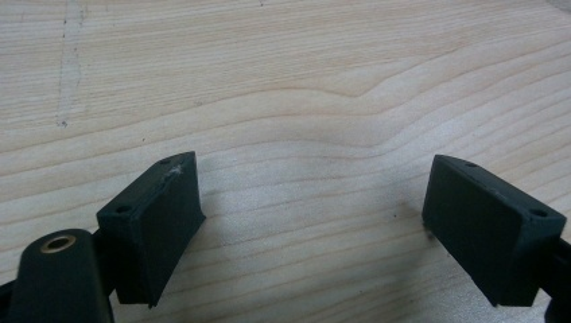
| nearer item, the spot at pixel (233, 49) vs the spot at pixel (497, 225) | The spot at pixel (497, 225). |
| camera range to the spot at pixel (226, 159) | 4 inches. |
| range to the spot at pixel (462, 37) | 6 inches. |
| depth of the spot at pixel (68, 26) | 6 inches. |
